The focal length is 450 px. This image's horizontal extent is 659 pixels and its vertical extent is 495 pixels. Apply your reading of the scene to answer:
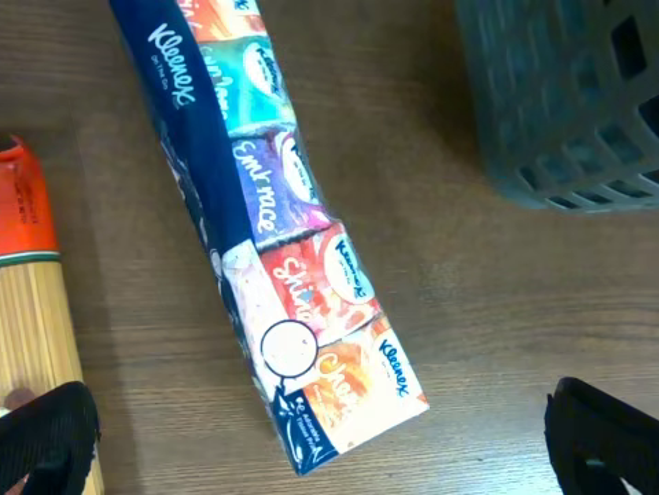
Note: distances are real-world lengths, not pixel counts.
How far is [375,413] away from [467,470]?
10.8 cm

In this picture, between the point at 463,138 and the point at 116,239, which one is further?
the point at 463,138

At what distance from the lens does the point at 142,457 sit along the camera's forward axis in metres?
0.24

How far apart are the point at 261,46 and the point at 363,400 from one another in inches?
7.28

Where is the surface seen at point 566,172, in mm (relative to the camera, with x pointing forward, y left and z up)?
(225, -120, 38)

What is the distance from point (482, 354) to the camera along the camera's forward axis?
0.954 ft

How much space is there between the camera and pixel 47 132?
10.28 inches

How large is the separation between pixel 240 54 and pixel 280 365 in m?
0.15

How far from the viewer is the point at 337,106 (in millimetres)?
298

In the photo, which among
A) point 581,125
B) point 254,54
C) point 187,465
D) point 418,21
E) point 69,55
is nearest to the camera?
point 581,125

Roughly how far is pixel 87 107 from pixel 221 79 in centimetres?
10.7

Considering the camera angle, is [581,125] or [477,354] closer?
[581,125]

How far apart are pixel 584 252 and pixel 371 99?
18.6 centimetres

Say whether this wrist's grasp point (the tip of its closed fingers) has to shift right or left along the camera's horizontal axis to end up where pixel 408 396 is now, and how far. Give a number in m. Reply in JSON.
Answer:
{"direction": "right", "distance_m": 0.040}

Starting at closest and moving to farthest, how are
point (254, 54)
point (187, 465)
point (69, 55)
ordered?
point (254, 54), point (187, 465), point (69, 55)

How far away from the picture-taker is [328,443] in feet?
0.69

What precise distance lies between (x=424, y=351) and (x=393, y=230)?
0.263ft

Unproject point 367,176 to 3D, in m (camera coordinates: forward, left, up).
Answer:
(0.294, -0.025, 0.046)

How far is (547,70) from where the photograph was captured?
213 millimetres

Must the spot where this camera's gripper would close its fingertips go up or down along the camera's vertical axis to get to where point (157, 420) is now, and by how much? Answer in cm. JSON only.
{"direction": "down", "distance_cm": 6.3}

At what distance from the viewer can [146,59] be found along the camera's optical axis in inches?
8.66

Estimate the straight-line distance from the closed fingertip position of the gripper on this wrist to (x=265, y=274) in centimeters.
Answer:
12.0

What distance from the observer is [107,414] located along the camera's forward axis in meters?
0.24

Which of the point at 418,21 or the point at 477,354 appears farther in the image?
the point at 418,21

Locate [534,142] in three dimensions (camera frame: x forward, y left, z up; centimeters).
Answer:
(23.6, -10.9, 5.6)

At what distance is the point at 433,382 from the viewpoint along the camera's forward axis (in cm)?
28.2

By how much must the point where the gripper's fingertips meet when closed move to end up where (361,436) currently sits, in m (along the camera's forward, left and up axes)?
(0.119, -0.016, -0.057)
